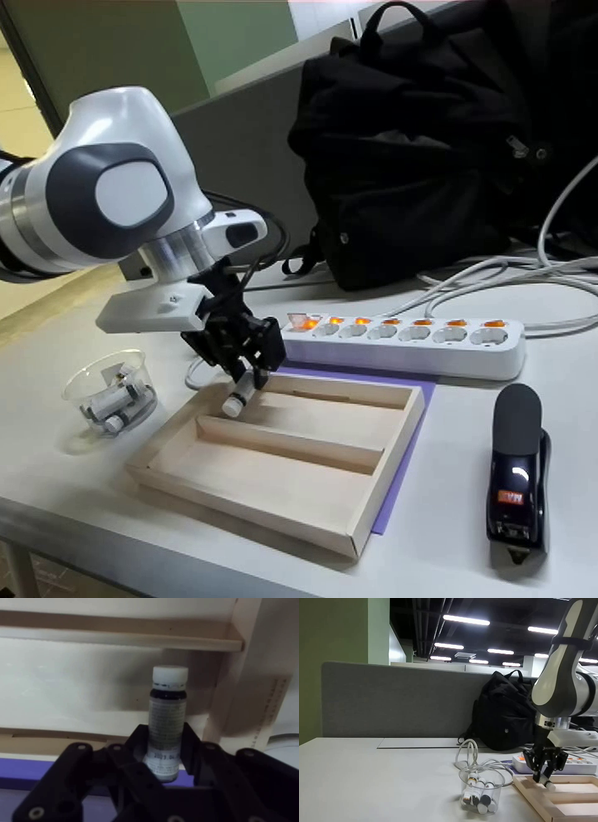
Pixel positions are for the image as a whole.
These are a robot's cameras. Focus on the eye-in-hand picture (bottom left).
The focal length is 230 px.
The small white-labelled bottle at (168, 722) measures 23 mm across.
From the viewpoint of this photo, the small white-labelled bottle at (168, 722) is 146 mm away.
